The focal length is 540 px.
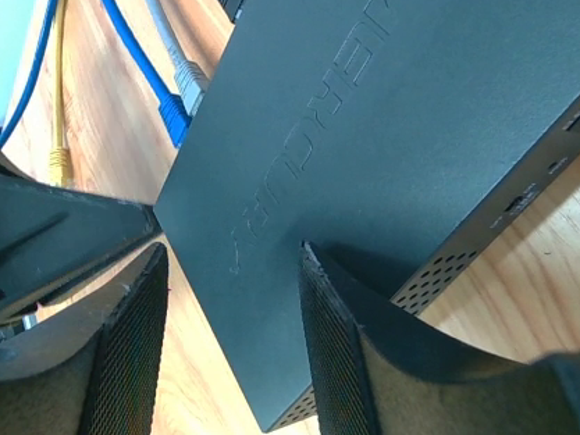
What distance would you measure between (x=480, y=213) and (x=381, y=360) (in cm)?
5.8

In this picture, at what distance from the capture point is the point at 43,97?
39.8 centimetres

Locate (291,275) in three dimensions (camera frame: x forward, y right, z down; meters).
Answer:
(0.158, 0.000, 0.017)

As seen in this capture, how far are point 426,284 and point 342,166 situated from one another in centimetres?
3.6

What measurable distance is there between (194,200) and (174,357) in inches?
4.08

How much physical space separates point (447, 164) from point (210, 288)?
0.331 ft

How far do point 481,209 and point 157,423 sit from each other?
225mm

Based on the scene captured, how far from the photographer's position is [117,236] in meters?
0.223

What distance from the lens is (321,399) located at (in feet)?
0.365

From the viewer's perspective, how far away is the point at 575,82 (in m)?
0.099

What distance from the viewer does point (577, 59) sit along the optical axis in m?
0.098

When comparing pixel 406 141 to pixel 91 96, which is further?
pixel 91 96

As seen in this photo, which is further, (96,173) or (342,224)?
(96,173)

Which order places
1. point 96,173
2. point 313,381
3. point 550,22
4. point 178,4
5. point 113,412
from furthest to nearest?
1. point 96,173
2. point 178,4
3. point 313,381
4. point 550,22
5. point 113,412

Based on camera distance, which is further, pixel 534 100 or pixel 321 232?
pixel 321 232

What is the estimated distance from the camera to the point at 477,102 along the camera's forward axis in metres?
0.112

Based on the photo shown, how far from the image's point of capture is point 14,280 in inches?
8.62

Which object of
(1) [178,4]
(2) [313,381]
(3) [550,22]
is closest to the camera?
(3) [550,22]

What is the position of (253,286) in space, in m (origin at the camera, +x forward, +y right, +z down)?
(0.171, -0.012, 0.022)

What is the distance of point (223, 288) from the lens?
7.23 inches

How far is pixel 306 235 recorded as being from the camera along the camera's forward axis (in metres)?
0.151

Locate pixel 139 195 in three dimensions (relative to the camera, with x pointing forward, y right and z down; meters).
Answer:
(0.284, -0.081, -0.012)

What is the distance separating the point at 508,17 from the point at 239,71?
8.6 cm
